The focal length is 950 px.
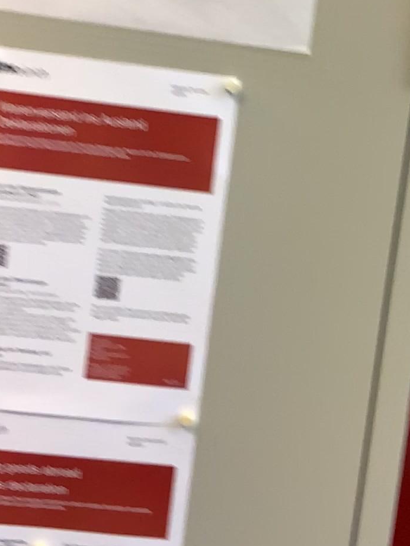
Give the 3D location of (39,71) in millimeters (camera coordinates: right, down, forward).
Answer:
(-133, -162, 755)

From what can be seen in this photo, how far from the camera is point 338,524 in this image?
2.76ft

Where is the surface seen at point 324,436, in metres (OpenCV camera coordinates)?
(0.10, 0.14, 0.83)

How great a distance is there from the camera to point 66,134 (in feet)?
2.51

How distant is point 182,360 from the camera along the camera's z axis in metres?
0.81

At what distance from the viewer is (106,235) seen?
0.79m

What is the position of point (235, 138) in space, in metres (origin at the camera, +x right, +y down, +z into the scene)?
(0.02, -0.11, 0.77)

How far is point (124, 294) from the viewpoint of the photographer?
31.4 inches

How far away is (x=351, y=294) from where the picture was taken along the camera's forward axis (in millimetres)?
802

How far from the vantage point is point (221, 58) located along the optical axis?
2.49 feet

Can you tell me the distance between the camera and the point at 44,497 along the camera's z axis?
0.83 metres

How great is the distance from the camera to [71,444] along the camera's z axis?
2.70ft
